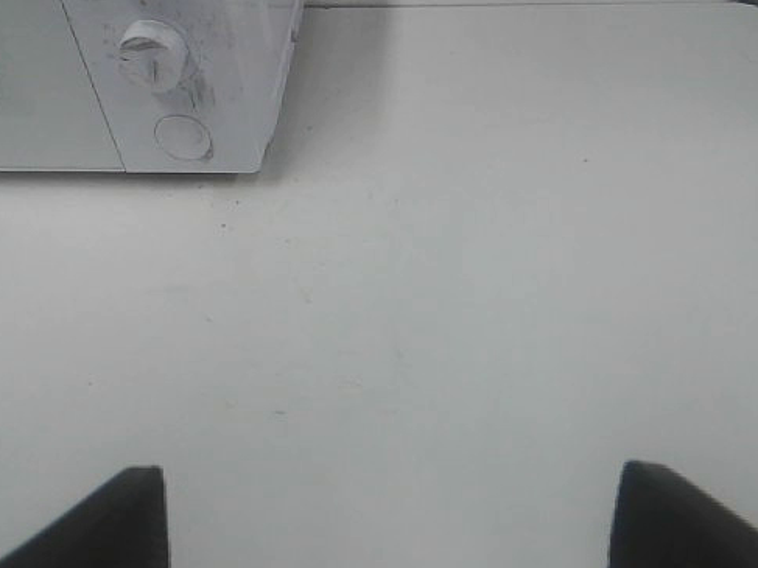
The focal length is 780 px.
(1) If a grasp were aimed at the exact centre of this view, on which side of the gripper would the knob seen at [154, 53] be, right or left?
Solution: left
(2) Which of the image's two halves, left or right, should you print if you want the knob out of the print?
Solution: right
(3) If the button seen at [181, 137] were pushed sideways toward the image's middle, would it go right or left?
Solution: right
